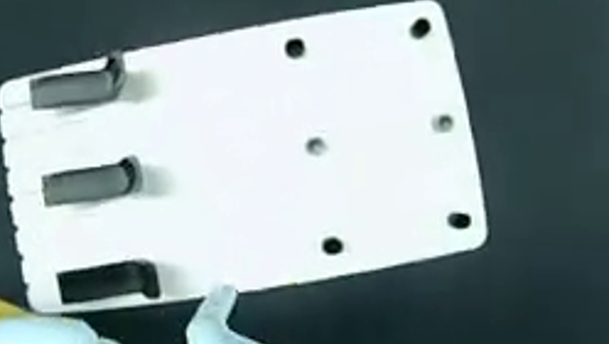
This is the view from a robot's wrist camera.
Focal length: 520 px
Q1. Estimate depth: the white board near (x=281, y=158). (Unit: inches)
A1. 12.1

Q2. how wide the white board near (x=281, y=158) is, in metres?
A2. 0.156

